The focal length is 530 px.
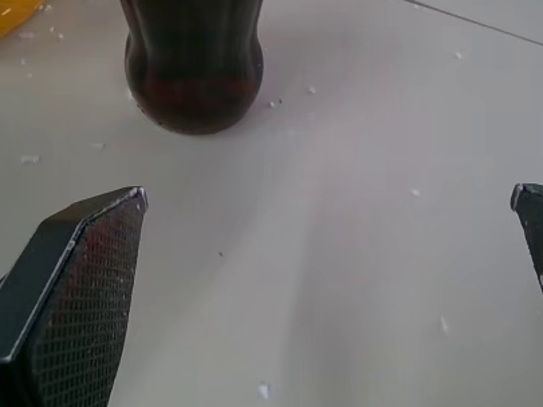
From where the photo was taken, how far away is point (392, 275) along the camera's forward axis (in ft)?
0.705

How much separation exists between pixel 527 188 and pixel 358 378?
11.6cm

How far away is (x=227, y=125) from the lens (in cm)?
23.2

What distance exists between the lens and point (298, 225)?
0.221 meters

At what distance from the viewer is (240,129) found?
242mm

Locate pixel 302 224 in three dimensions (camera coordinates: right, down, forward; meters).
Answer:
(0.013, 0.008, 0.222)

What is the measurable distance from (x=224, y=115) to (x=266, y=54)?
0.194 ft

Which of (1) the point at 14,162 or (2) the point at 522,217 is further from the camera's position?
(1) the point at 14,162

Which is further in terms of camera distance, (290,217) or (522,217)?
(290,217)

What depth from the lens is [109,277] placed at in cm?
8.0

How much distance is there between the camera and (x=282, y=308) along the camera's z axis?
0.203 m

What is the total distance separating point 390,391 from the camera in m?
0.192

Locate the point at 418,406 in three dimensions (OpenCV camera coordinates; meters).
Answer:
(0.051, 0.071, 0.190)

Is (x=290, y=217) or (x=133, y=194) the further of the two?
(x=290, y=217)

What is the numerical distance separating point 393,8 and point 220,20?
155mm

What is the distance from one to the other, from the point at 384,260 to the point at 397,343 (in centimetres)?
3.4

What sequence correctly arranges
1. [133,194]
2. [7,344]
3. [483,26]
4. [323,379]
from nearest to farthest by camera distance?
[7,344] → [133,194] → [323,379] → [483,26]

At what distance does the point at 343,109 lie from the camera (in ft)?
0.841

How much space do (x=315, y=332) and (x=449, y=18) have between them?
0.681ft

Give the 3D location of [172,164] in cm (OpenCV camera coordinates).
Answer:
(-4.3, -1.7, 22.8)

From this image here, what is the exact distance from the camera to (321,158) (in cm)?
24.0

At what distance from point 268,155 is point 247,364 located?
0.092 meters

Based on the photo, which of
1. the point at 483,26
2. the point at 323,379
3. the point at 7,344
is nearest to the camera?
the point at 7,344
